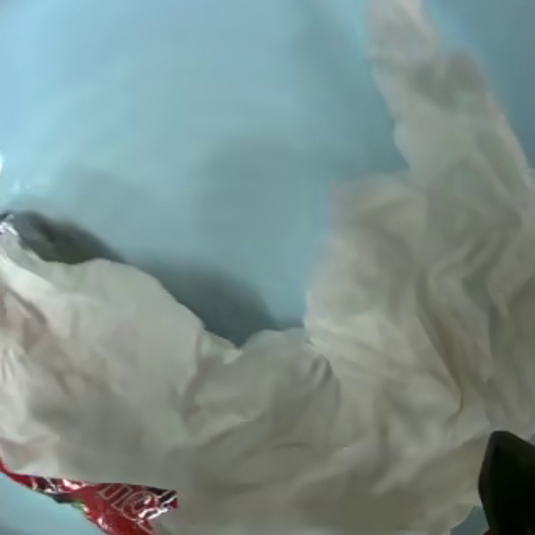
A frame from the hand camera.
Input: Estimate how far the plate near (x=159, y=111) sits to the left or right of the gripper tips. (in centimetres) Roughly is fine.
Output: 2 to the left
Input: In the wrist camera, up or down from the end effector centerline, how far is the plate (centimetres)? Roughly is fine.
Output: 5 up
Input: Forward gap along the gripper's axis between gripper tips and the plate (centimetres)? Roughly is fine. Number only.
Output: 6
